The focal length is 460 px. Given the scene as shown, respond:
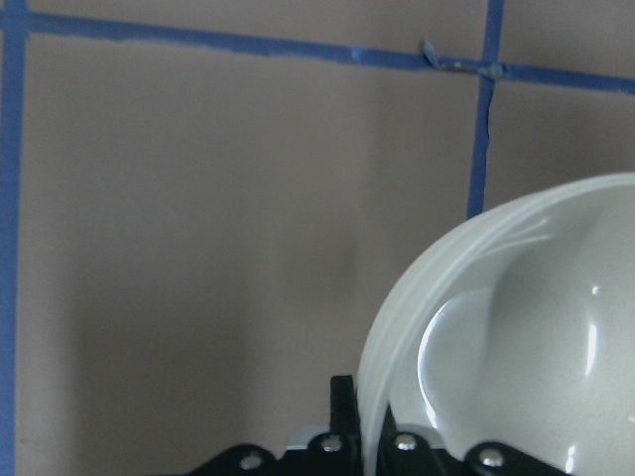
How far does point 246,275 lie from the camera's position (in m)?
0.25

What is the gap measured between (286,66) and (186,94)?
0.05m

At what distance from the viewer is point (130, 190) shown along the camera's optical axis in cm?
23.4

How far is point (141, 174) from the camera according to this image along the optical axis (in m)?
0.23

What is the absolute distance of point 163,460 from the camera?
257mm

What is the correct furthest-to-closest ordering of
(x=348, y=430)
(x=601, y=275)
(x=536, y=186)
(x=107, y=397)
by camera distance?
(x=536, y=186), (x=107, y=397), (x=601, y=275), (x=348, y=430)

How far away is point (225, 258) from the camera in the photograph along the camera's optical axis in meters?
0.25

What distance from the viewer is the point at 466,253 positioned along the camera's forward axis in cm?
12.7

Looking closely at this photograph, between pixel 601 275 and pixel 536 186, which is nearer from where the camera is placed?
pixel 601 275

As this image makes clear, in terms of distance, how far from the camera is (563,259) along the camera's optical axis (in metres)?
0.18

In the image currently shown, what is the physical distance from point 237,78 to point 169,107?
3.7 centimetres

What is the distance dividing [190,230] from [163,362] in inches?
2.89

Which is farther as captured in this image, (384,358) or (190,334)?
(190,334)

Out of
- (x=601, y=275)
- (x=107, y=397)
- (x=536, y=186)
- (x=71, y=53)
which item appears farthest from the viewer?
(x=536, y=186)

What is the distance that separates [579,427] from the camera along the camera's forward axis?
7.44 inches

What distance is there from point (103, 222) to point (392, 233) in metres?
0.15

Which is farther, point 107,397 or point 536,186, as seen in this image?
point 536,186

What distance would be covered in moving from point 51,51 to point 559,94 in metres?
0.27

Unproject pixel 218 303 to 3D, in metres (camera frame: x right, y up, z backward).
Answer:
(-0.058, -0.036, -0.251)

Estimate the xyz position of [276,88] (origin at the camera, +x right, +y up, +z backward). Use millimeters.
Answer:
(-25, 76, -239)

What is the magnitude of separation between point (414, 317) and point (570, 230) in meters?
0.09

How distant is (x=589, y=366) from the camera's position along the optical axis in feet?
0.63

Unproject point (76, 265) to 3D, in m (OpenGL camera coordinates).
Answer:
(-0.126, -0.014, -0.234)
